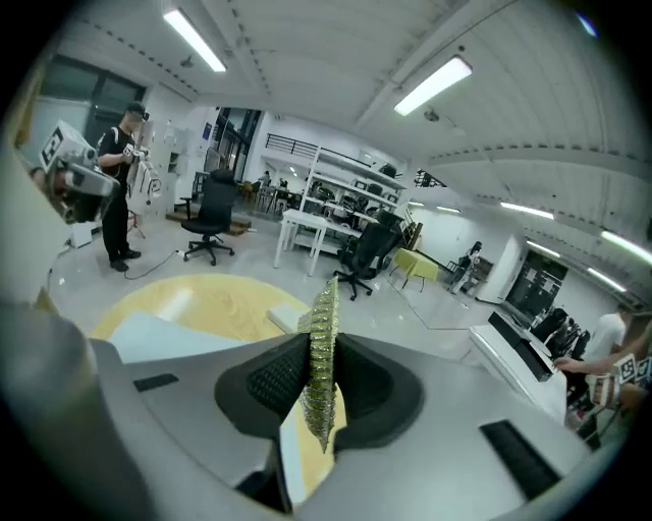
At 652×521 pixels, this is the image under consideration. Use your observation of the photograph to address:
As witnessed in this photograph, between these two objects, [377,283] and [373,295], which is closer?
[373,295]

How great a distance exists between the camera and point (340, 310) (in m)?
1.738

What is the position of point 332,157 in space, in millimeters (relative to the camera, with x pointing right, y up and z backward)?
(174, 1897, -2564)

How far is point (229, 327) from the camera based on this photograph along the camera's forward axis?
32.4 centimetres

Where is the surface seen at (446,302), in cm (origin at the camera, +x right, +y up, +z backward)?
(282.9, -100.8, -291.4)

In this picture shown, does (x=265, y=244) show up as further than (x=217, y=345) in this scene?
Yes

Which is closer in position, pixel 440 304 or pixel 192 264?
pixel 192 264

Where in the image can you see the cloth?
(322, 359)

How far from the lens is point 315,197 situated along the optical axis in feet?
9.281

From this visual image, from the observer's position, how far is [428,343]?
1562mm

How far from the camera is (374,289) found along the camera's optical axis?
250.6 centimetres

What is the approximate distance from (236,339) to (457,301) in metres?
4.774

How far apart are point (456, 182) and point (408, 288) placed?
3.303 m

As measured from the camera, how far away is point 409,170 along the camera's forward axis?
3148 millimetres

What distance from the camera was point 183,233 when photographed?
2.134 m

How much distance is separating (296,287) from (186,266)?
1405 millimetres

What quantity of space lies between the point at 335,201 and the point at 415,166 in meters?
2.312

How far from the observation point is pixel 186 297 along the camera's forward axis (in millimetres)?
340
